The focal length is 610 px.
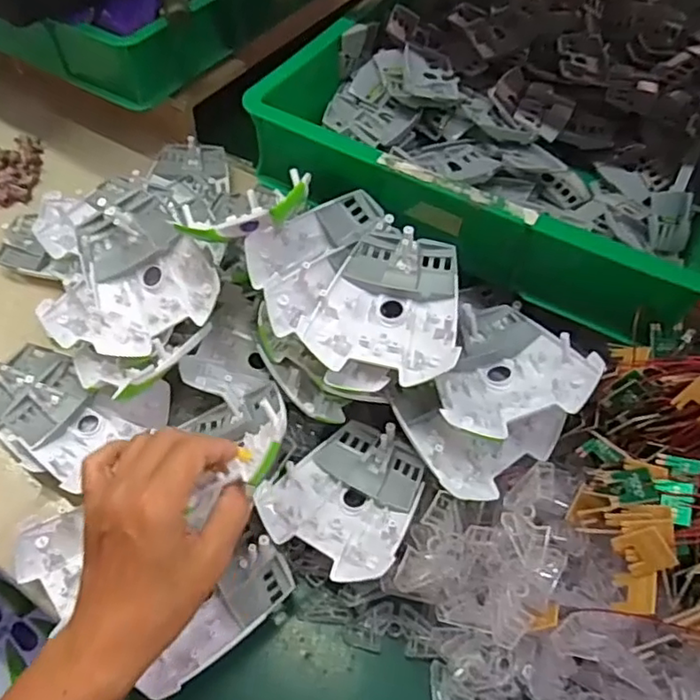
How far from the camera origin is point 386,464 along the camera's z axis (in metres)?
0.43

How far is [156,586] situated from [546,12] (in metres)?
0.60

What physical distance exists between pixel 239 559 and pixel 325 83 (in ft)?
1.31

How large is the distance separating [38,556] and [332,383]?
9.12 inches

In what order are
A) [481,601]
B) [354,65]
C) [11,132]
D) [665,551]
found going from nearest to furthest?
1. [665,551]
2. [481,601]
3. [354,65]
4. [11,132]

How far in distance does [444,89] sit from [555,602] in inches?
15.83

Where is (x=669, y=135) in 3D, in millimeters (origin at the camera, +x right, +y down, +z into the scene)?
(276, -186, 532)

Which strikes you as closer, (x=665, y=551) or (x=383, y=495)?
(x=665, y=551)

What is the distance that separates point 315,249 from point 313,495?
179 millimetres

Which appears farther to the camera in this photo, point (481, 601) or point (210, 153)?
point (210, 153)

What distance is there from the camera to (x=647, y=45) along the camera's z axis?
0.60 m

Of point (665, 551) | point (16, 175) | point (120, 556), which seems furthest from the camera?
point (16, 175)

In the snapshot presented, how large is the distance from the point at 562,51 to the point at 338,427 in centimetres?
42.0

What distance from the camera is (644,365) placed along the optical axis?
0.40 m

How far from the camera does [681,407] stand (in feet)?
1.23

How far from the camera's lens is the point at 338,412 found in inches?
17.42

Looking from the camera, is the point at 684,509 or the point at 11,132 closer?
the point at 684,509

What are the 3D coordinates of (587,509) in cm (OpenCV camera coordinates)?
(14.5, 9.7, 37.5)

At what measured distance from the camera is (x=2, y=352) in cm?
53.0

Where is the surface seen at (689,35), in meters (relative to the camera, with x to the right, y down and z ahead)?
(0.331, -0.307, 0.600)

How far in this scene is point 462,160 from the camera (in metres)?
0.52

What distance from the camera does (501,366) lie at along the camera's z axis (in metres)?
0.42

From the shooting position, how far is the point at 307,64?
50.1cm
